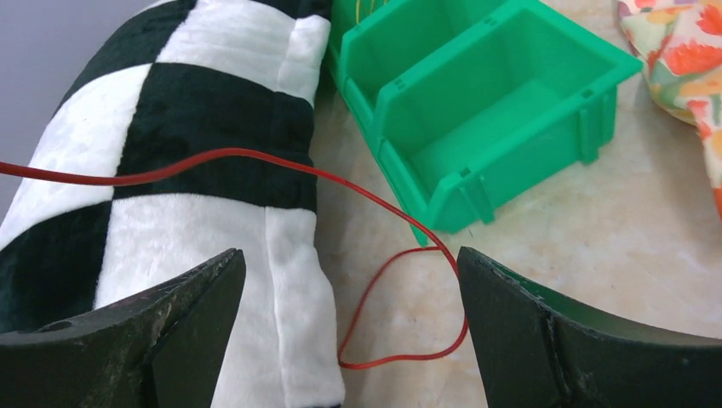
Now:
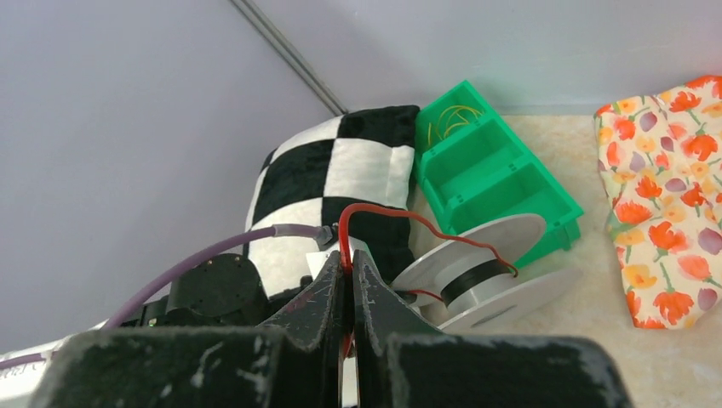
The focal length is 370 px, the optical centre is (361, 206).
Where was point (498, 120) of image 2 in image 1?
out of view
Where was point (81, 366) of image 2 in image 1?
on the gripper
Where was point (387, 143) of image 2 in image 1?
[289, 12]
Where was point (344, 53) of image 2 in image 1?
out of view
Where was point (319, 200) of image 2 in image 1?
[146, 66]
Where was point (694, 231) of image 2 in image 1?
out of view
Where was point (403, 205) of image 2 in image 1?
[307, 97]
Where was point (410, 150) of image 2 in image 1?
[323, 21]
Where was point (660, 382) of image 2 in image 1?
out of view
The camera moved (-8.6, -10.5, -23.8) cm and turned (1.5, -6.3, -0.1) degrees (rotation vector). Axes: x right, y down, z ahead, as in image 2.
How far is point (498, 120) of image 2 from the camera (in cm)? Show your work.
Same point in image 1: out of view, so can't triangulate
Depth ≈ 60.6 cm
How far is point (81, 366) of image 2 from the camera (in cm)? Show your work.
Same point in image 1: it moves with the camera, so can't triangulate
Depth ≈ 3.1 cm
